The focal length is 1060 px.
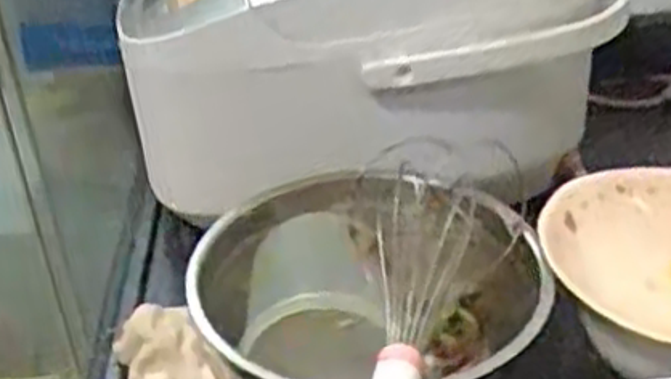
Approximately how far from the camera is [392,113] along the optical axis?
29.88 inches

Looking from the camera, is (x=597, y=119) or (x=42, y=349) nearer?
(x=597, y=119)

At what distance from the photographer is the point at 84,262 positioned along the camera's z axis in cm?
137.8

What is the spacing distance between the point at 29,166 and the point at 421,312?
79.0 cm

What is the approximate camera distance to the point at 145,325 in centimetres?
69.2

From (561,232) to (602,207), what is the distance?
0.150 ft

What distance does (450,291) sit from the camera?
0.672m

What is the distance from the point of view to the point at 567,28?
2.409 feet

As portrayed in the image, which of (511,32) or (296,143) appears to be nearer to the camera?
(511,32)

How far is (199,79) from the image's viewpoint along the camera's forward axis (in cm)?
73.7

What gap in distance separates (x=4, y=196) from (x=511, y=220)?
0.884 meters

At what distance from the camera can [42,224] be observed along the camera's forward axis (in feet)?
4.504

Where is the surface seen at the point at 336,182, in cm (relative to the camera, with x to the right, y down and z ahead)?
(0.0, -0.4, 68.4)

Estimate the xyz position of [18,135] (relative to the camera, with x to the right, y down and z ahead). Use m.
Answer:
(-0.393, -0.066, 1.304)

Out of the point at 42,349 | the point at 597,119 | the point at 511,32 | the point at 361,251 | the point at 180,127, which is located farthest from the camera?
the point at 42,349

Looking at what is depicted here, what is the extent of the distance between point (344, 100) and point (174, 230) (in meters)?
0.168

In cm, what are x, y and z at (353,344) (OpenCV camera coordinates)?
(1.2, 10.4, 70.4)

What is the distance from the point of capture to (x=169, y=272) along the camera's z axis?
2.621 ft

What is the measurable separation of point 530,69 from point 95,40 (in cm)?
51.5

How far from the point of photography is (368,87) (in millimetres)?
738

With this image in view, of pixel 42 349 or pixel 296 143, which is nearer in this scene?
pixel 296 143

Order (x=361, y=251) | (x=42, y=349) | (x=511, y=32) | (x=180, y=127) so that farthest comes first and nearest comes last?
(x=42, y=349) → (x=180, y=127) → (x=511, y=32) → (x=361, y=251)

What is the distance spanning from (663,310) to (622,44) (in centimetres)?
38.6
